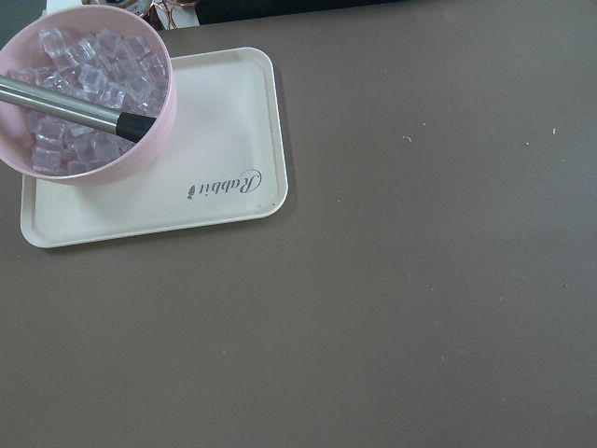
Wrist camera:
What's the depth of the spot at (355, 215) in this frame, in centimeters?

48.2

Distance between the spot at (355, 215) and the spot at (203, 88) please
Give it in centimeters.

24.4

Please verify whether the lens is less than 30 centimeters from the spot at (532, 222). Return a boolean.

false

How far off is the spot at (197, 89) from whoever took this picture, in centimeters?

53.2

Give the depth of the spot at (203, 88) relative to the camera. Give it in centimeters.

53.2

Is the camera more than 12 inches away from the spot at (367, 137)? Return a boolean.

true

